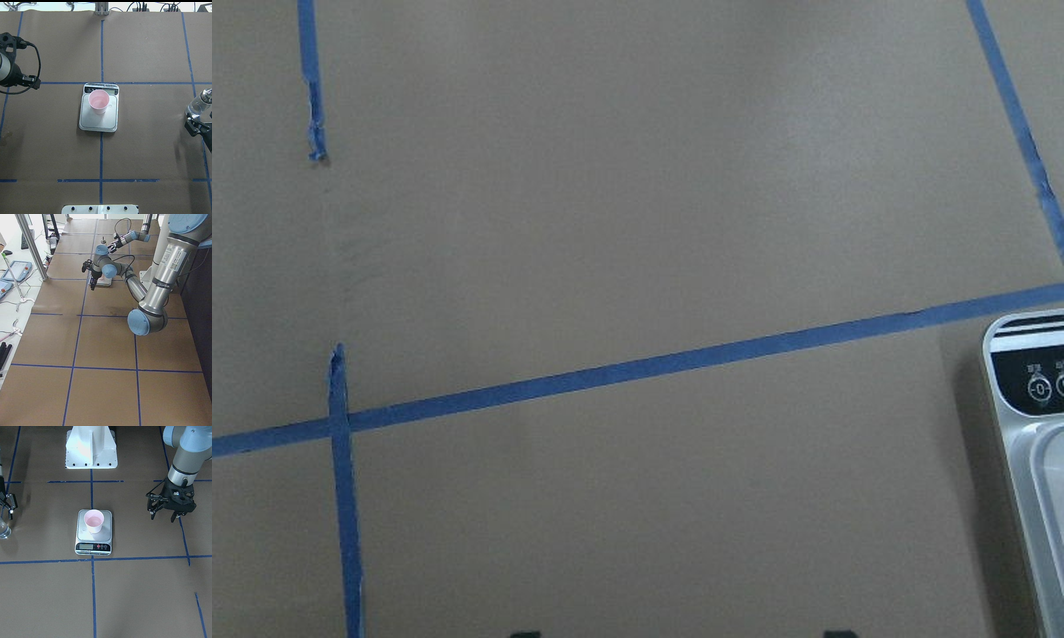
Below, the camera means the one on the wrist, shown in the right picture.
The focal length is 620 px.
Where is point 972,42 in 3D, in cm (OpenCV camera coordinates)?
(20.0, -16.9, 37.0)

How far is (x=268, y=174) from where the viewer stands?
34.8cm

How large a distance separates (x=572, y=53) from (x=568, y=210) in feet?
0.325

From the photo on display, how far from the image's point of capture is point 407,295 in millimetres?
333

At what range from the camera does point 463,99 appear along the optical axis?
0.359 metres

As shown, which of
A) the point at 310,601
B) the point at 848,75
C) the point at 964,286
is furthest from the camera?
the point at 848,75

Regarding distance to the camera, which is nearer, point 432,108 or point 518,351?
point 518,351

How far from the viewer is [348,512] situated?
1.013 feet

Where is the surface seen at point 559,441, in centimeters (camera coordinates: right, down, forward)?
(-4.0, 6.1, 31.7)

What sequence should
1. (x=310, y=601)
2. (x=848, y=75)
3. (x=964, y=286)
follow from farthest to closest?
(x=848, y=75) → (x=964, y=286) → (x=310, y=601)

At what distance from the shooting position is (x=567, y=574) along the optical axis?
0.304 meters

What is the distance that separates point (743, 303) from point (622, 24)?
0.184 metres

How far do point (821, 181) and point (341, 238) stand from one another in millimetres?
268

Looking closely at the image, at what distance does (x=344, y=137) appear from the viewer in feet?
1.157

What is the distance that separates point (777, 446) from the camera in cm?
31.8

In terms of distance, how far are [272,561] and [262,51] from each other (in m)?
0.289

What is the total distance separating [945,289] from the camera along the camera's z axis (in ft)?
1.103

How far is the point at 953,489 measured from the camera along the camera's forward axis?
1.027 feet

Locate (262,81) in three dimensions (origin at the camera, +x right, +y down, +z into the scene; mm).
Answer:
(-220, -141, 360)

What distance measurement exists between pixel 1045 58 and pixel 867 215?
0.153 meters

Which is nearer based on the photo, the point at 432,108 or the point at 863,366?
the point at 863,366

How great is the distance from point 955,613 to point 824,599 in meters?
0.065

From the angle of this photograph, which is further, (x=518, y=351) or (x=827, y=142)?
(x=827, y=142)
